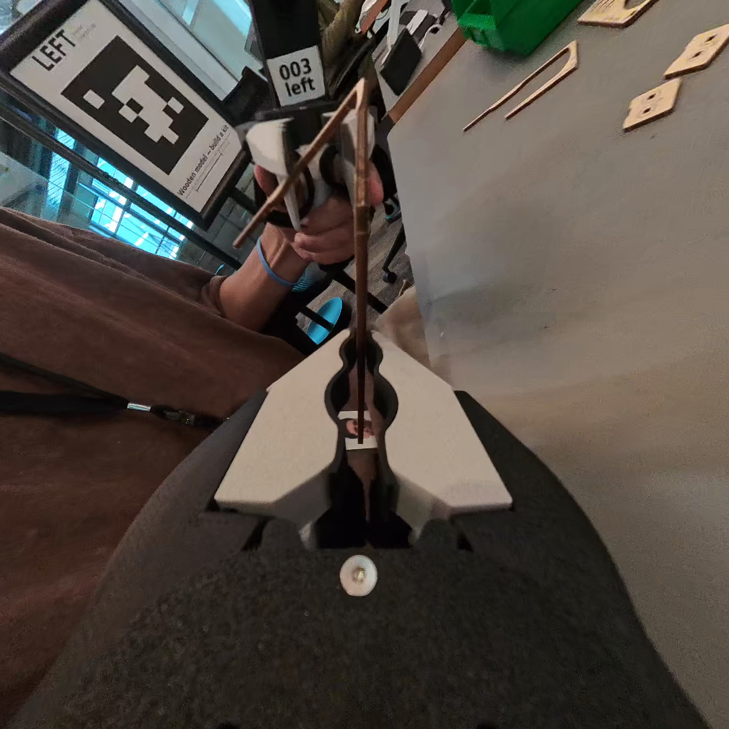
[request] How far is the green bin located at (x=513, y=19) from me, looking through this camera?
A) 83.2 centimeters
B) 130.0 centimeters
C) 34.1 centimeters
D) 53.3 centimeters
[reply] C
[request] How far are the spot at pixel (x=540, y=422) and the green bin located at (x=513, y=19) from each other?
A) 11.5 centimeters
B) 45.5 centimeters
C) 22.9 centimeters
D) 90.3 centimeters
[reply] B
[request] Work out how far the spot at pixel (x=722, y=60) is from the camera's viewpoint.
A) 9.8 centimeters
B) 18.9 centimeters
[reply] B
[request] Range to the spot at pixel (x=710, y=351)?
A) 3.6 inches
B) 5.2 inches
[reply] B
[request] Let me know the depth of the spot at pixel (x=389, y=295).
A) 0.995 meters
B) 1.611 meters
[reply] B
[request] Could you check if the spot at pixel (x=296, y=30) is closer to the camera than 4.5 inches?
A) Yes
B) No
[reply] B
